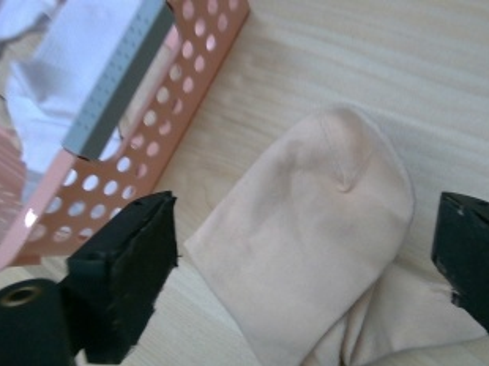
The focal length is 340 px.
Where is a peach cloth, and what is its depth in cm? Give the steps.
Pixel: (294, 246)
Opposite edges: (227, 308), (410, 218)
Size in pixels = sqrt((410 - 227)**2 + (308 - 218)**2) = 204 px
Physical size ~ 10.8 cm
Distance from the camera = focal length * physical size / size in pixels = 340 * 10.8 / 204 = 18.0 cm
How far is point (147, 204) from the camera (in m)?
0.087
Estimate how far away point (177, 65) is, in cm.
19.1
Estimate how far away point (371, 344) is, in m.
0.175
